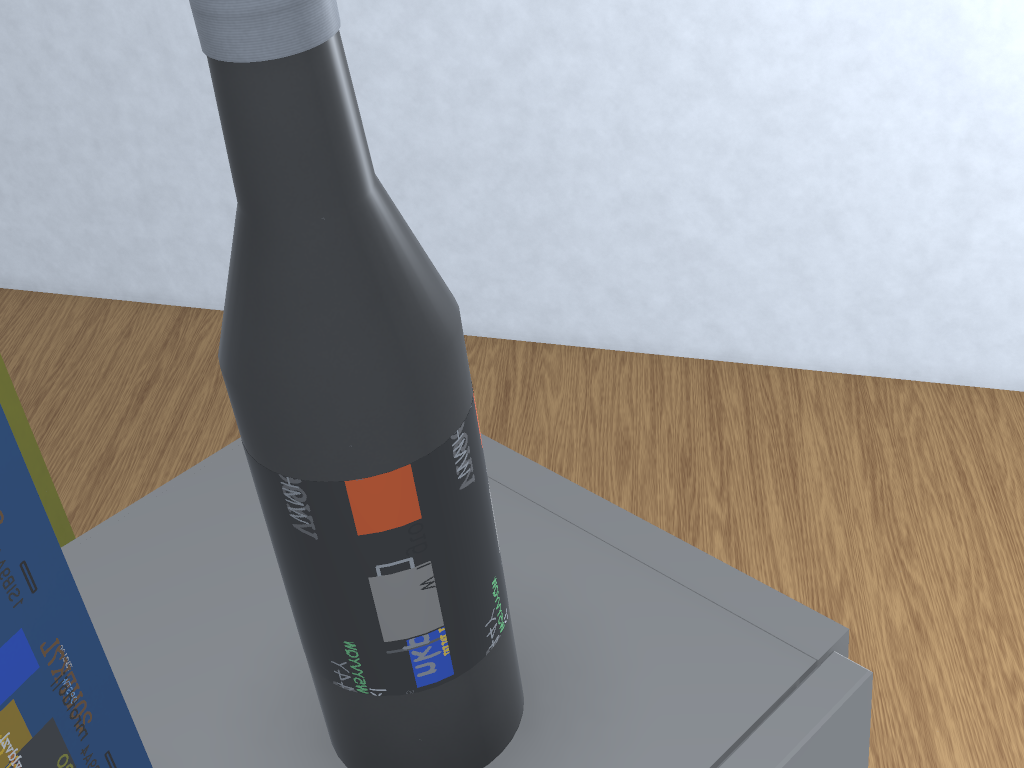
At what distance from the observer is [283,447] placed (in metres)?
0.318

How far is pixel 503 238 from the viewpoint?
3283 millimetres

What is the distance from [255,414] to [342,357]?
1.12 inches

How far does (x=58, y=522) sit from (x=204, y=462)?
2055mm

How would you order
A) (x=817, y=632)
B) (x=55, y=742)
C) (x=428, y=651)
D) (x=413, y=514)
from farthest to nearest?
(x=817, y=632), (x=428, y=651), (x=413, y=514), (x=55, y=742)

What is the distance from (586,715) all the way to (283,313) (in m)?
0.168

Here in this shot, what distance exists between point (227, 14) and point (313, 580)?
0.474 ft

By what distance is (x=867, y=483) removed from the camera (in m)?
2.851

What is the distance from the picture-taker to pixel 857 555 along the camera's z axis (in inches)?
105.52

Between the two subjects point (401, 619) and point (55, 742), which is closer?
point (55, 742)

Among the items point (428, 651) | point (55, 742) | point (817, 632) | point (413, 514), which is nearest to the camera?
point (55, 742)

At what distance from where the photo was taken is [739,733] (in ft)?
1.277

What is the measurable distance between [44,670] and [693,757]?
185 millimetres

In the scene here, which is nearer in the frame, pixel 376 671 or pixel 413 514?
pixel 413 514

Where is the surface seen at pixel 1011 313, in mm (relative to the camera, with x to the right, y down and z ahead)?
(1086, -153, 2937)

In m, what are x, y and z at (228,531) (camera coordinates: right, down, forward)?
(-0.103, 0.054, 0.490)

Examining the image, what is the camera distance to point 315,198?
0.294m

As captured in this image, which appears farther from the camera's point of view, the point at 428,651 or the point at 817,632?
the point at 817,632

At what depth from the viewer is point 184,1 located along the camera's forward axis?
319.6 cm

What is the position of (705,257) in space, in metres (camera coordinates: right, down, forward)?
(0.447, -0.292, 3.119)

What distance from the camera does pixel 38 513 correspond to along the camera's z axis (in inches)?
10.95

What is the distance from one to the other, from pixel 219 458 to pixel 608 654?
18.8 centimetres

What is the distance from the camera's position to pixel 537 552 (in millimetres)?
462
